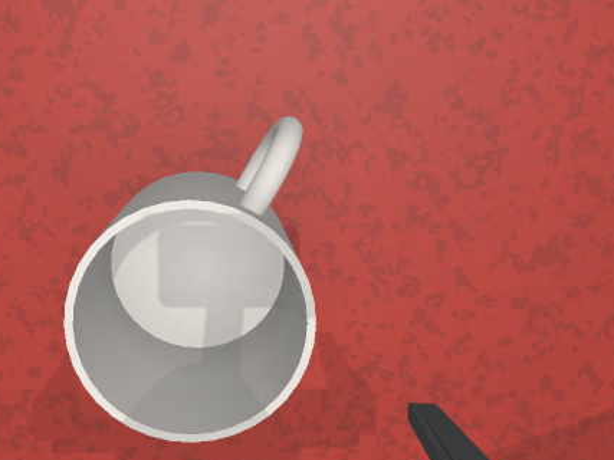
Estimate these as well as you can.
Operator: Tool tip moves 10 inches along its heading. Still short of the mug afterwards? True or false?
Robot: False.
Operator: If the gripper were to line up with pixel (594, 239), would it shift left or right?
Robot: Right.
Operator: How much more must the gripper move forward for its fingers to be level with pixel (594, 239)?
Robot: 7.7 inches.
